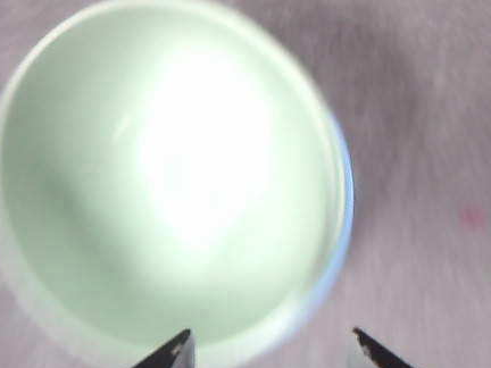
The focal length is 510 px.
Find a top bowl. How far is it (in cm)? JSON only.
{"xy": [168, 166], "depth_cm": 25.3}
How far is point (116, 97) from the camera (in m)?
0.22
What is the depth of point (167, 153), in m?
0.25
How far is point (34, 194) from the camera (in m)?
0.21
